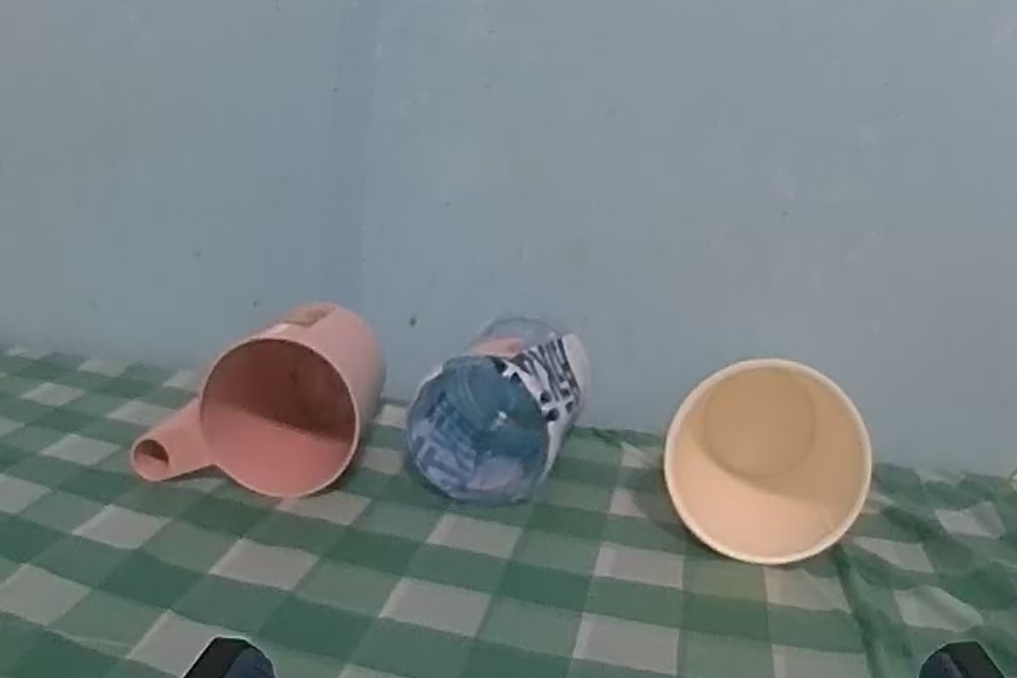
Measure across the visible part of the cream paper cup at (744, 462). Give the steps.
Actual size ~ 8.6 cm
Edge pixels: (664, 462), (872, 462)
Apparent size = 872 - 664 = 208 px
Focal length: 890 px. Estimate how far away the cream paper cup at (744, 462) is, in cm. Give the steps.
Distance = focal length * actual size / apparent size = 890 * 8.6 / 208 = 36.8 cm
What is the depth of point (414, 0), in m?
0.428
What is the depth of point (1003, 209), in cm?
44.6
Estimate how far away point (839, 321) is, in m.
0.461
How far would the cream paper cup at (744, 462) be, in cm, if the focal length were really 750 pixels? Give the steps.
Distance = focal length * actual size / apparent size = 750 * 8.6 / 208 = 31.0 cm
